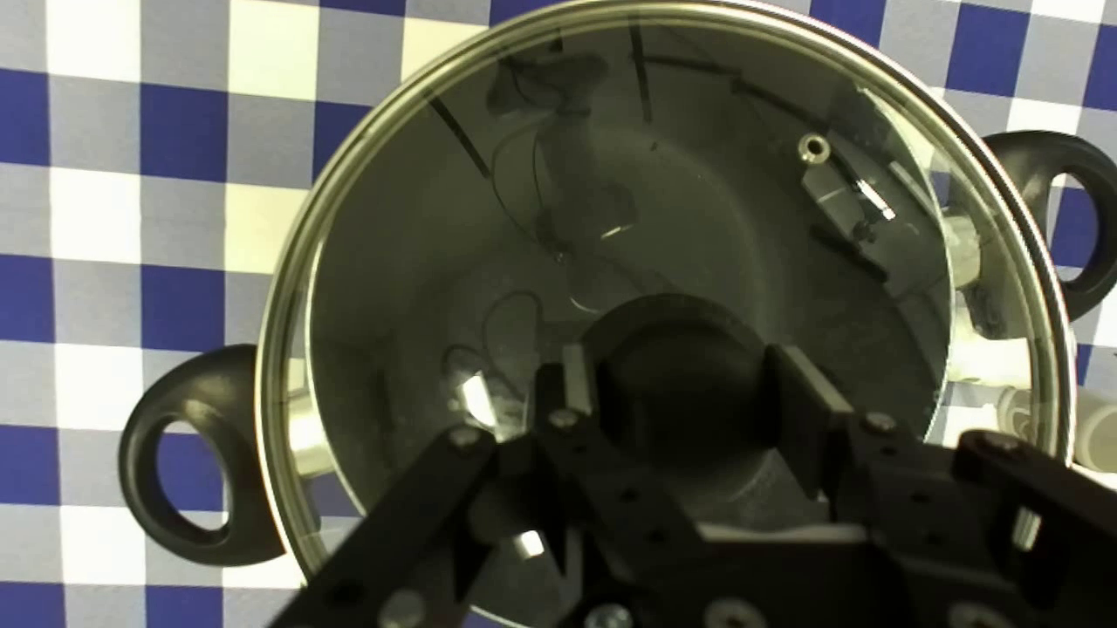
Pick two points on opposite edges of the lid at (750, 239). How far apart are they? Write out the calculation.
True size: about 23.7 cm
Edges: (267, 314), (1018, 199)
Size in pixels = sqrt((1018 - 267)^2 + (314 - 199)^2) = 760 px
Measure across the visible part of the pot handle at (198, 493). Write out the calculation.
True size: about 7.5 cm
Edges: (180, 365), (208, 563)
Size in pixels = sqrt((208 - 180)^2 + (563 - 365)^2) = 200 px
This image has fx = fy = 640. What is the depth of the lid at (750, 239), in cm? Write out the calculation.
Distance = focal length * true size / size in pixels = 640 * 23.7 / 760 = 20.0 cm
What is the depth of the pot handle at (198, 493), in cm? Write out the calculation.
Distance = focal length * true size / size in pixels = 640 * 7.5 / 200 = 24.0 cm
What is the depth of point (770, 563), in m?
0.09
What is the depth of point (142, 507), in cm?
22.6
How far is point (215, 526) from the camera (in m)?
0.35
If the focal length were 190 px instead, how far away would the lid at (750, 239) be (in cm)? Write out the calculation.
Distance = focal length * true size / size in pixels = 190 * 23.7 / 760 = 5.9 cm
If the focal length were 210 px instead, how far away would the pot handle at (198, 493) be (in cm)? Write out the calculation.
Distance = focal length * true size / size in pixels = 210 * 7.5 / 200 = 7.9 cm
